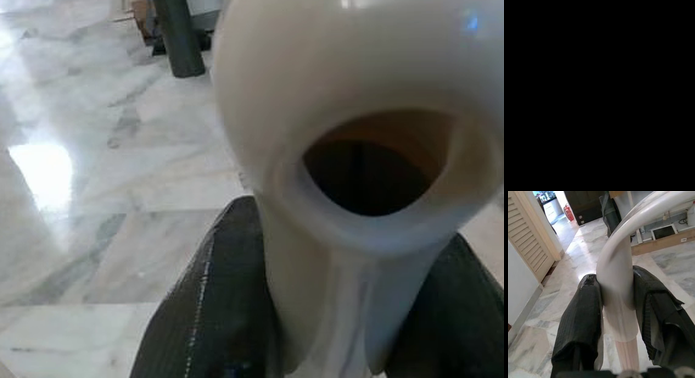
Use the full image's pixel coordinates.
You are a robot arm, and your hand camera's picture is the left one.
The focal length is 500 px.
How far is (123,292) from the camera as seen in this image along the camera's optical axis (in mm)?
1103

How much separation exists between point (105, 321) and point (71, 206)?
0.399 metres

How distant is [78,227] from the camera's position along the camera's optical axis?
1.270 meters

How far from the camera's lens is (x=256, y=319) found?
6.3 cm

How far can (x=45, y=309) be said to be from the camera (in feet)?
3.587

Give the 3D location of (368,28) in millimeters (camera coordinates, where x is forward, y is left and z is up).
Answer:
(53, -13, 17)

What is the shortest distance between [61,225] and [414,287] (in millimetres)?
1324

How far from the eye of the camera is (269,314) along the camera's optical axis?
65 mm

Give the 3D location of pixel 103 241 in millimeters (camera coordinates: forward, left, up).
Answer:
(1222, 354, -127)

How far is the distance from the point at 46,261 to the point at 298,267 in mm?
1248

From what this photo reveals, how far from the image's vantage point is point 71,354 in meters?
1.004

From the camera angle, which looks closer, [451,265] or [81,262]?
[451,265]

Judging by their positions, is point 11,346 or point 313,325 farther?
point 11,346

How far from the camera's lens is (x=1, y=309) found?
3.638ft

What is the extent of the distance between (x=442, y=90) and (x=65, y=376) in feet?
3.470

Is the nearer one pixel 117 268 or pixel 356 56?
pixel 356 56

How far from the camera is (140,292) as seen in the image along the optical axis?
1.097 meters
